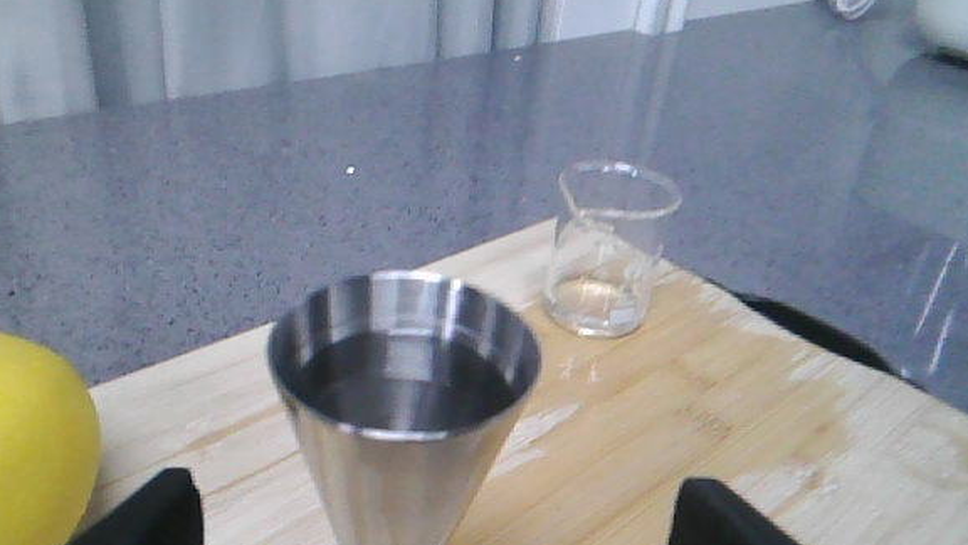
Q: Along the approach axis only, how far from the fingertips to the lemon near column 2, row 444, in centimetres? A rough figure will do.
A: approx. 8cm
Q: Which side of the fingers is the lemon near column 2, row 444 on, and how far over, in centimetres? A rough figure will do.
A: left: 10cm
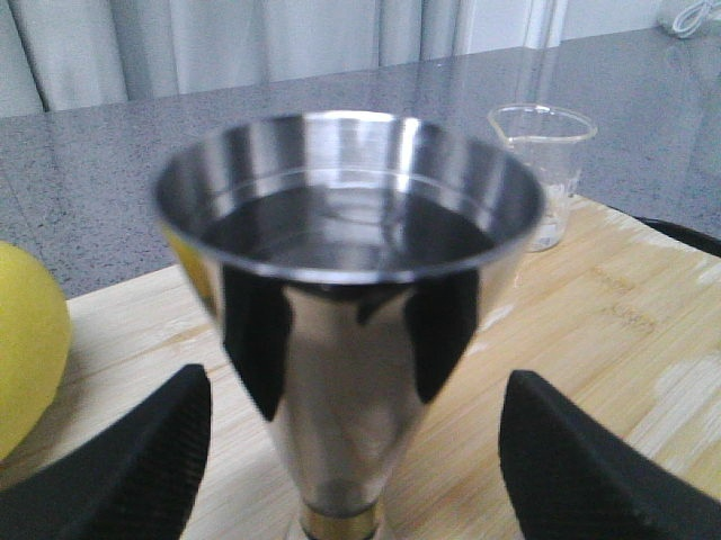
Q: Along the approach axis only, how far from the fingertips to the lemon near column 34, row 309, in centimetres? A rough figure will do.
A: approx. 4cm
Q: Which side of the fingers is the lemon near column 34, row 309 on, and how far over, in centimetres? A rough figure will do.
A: left: 9cm
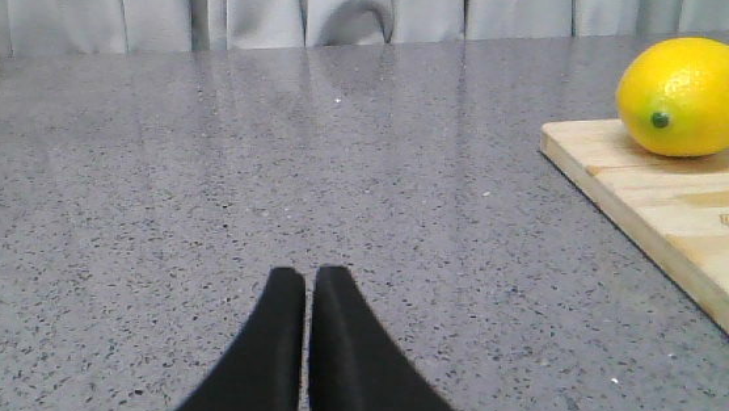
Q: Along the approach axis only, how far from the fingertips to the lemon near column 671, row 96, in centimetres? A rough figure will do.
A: approx. 21cm
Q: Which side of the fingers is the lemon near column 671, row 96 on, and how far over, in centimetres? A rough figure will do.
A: right: 19cm
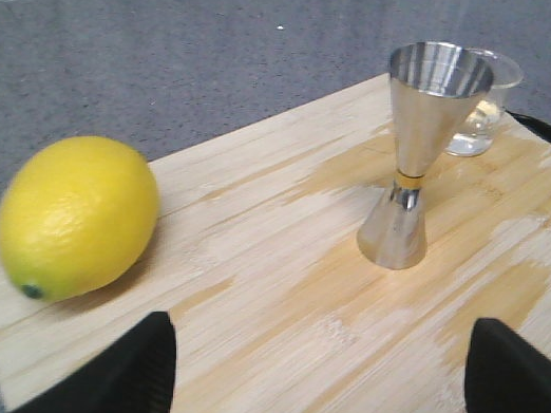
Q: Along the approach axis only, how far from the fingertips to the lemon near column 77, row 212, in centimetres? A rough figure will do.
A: approx. 11cm
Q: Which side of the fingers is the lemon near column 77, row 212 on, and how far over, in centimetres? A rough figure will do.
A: left: 10cm
